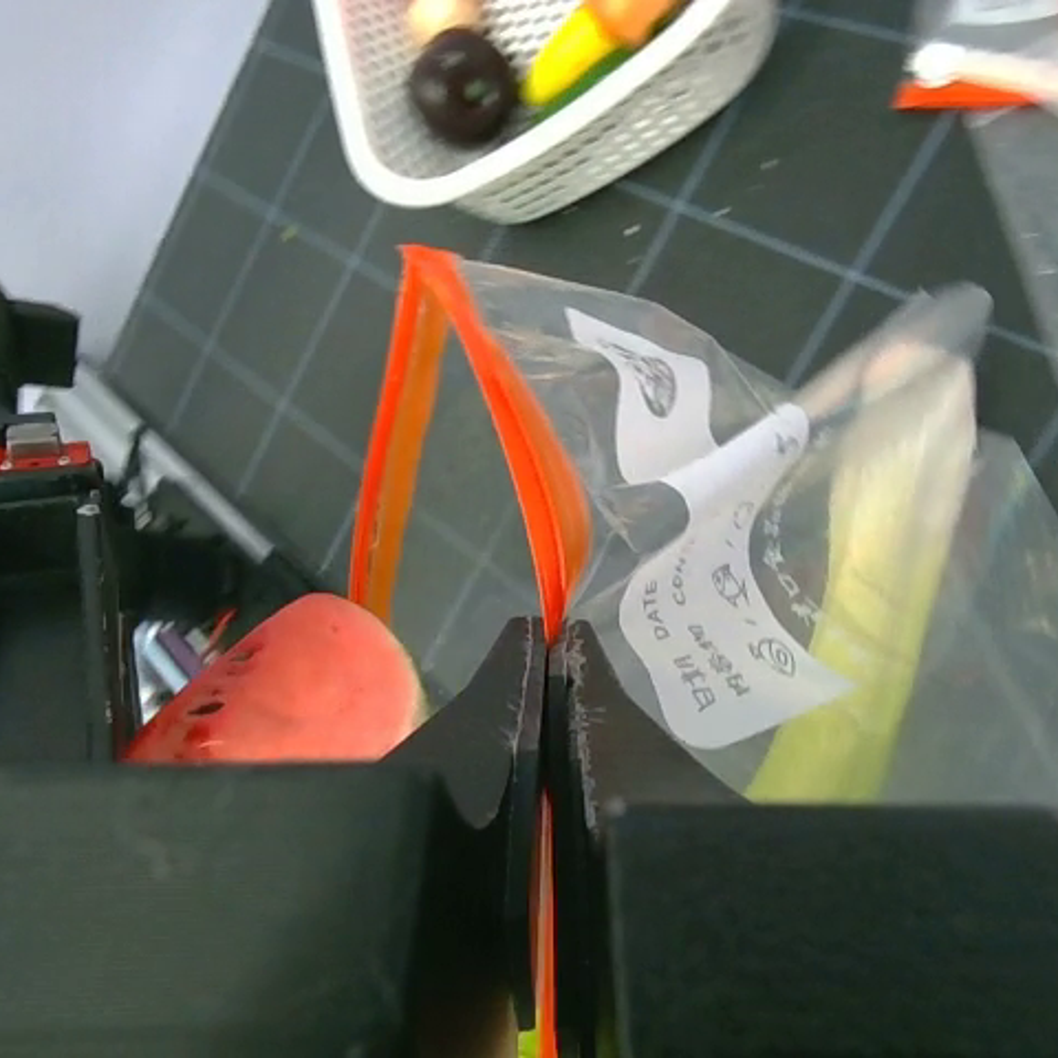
The dark round fruit measures 0.058 metres across.
